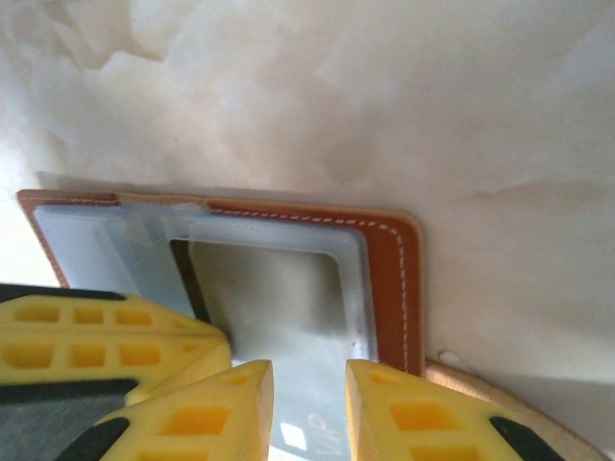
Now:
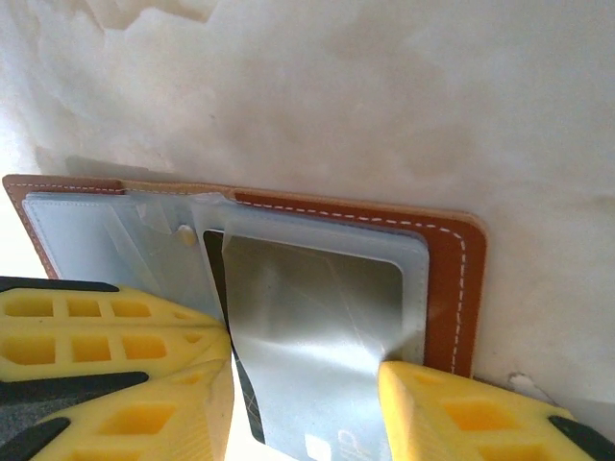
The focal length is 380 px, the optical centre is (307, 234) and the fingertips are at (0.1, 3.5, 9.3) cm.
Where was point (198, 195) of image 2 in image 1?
[178, 205]
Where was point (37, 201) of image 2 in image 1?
[45, 213]
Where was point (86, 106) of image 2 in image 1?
[73, 134]
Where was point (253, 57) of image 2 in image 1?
[201, 89]
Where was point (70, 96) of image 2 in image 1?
[60, 127]
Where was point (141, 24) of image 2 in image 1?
[112, 65]
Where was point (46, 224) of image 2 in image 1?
[54, 235]
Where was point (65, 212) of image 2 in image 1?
[68, 225]
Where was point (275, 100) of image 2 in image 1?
[223, 124]
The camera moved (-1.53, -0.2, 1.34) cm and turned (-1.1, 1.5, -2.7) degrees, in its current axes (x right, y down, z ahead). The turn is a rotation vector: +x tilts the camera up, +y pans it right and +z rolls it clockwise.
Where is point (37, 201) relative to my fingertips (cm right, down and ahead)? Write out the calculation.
Match in image 1: (45, 213)
Lens distortion: too large to triangulate
Estimated depth ≈ 12.9 cm
Right of the camera ≈ -9.3 cm
Down from the camera ≈ -1.2 cm
From the fingertips = (right, down, depth) - fingertips = (-9.3, -1.2, 12.9) - (0.1, 3.5, 9.3) = (-9.4, -4.7, 3.6) cm
Between the fingers? no
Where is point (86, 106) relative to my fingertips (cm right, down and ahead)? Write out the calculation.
Match in image 1: (73, 134)
Lens distortion: small
Without the rotation = (73, 134) rotated by (1.1, -1.5, 2.7) degrees = (63, 113)
Disparity in x = 63 - 86 = -23 px
Pixels from centre = 63 - 307 = -244 px
Depth = (focal length × move right - pixels from centre × move ahead) / disparity = (380 × (-1.53) - (-244) × 1.34) / (-23) = (-581.4 - (-326.96)) / (-23) = -254.44 / (-23) = 11.1 cm
Right of the camera = (x - centre x) × depth / focal length = (86 - 307) × 11.1 / 380 = -6.5 cm
Down from the camera = (y - centre y) × depth / focal length = (106 - 234) × 11.1 / 380 = -3.7 cm
From the fingertips = (right, down, depth) - fingertips = (-6.5, -3.7, 11.1) - (0.1, 3.5, 9.3) = (-6.6, -7.2, 1.8) cm
Between the fingers? no
